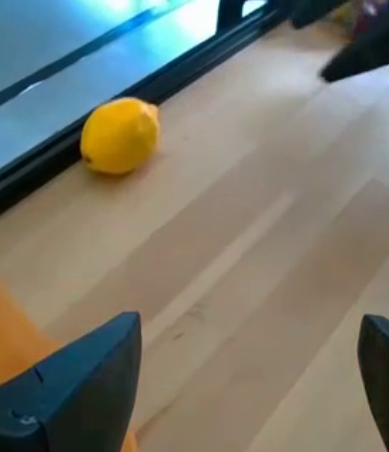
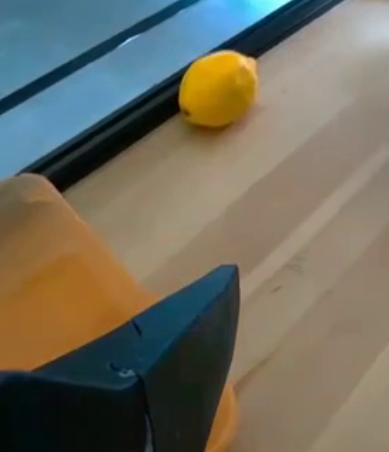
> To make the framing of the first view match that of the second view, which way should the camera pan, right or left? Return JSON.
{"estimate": "left"}
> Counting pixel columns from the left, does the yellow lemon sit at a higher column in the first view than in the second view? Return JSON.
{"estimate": "no"}
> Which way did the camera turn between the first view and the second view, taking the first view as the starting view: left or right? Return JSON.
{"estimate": "left"}
